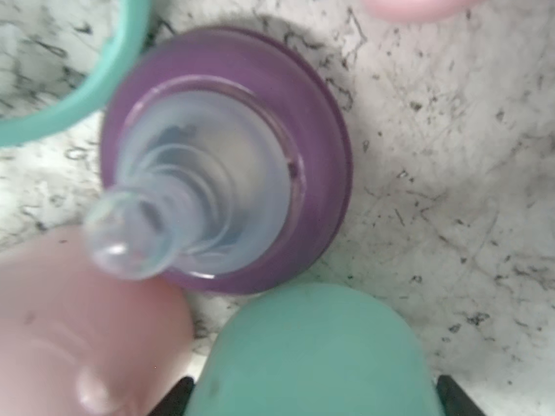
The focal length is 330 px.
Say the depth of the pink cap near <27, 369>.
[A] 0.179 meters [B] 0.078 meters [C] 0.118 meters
B
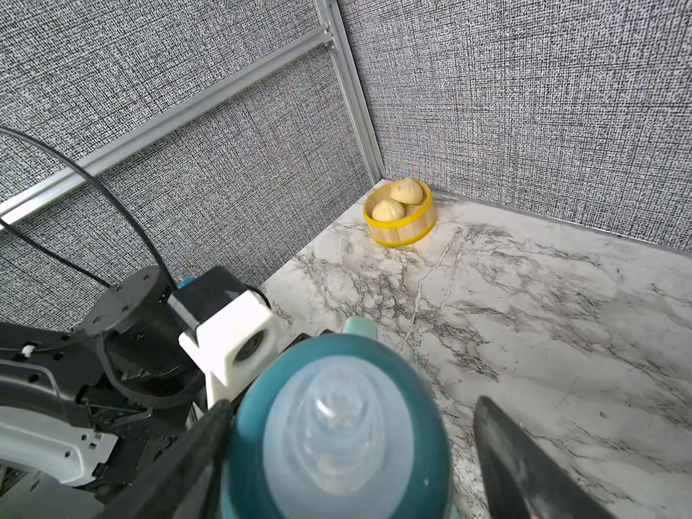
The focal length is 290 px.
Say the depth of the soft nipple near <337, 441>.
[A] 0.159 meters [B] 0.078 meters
B
